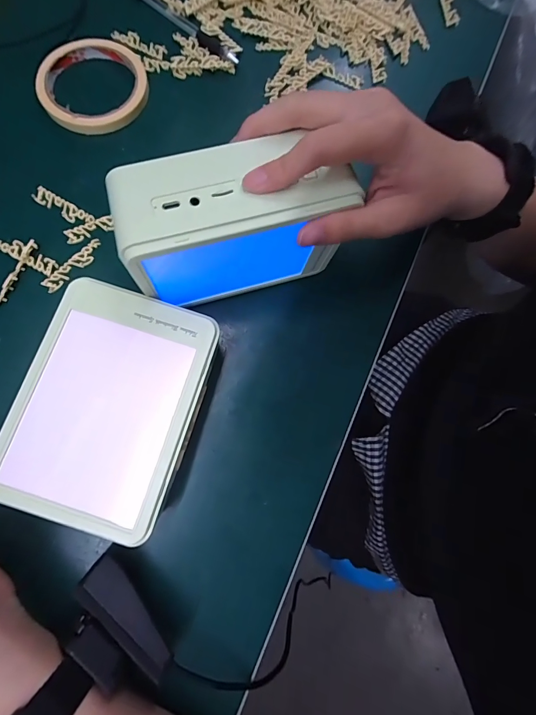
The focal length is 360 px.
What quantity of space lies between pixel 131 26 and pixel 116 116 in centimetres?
11.1

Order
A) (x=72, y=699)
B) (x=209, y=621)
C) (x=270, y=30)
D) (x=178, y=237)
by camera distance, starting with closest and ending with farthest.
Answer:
(x=178, y=237) → (x=72, y=699) → (x=209, y=621) → (x=270, y=30)

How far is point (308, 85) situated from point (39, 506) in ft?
1.31

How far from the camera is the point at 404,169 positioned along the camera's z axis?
18.1cm

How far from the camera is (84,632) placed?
201 millimetres

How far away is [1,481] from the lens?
199mm

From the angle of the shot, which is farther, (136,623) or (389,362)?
(389,362)

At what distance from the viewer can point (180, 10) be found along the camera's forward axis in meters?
0.31

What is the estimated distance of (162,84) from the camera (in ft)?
1.00

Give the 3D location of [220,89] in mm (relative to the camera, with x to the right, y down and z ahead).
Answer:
(-45, -253, 309)

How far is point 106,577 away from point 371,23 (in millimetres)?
512

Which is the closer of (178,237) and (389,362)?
(178,237)

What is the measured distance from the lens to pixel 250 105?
308mm

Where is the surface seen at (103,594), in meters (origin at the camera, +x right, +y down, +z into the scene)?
(-0.097, 0.135, 0.215)

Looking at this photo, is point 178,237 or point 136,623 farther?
point 136,623

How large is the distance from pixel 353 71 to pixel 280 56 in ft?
0.24

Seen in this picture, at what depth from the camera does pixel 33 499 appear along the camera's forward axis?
0.662ft

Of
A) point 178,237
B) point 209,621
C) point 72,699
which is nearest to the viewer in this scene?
point 178,237

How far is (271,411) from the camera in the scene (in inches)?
10.80

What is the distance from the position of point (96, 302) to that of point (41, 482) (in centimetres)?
10.9

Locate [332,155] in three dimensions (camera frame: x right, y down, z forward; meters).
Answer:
(0.031, -0.101, 0.169)

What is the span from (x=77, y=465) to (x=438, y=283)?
479 millimetres

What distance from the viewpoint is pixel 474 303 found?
1.610 feet
